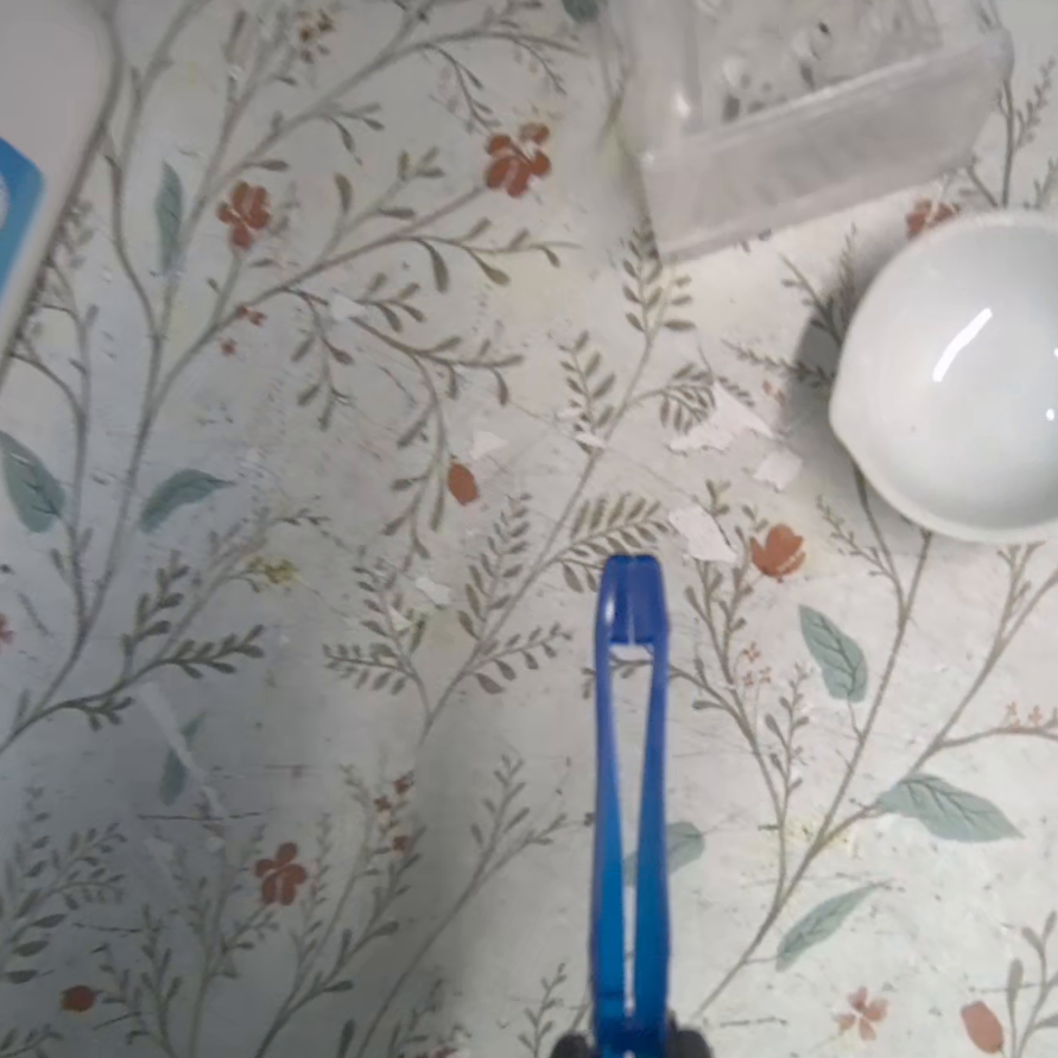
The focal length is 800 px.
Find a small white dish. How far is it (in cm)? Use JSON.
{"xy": [1000, 396], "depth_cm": 18.1}
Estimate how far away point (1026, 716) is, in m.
0.181
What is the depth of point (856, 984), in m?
0.182
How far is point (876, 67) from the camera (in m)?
0.193
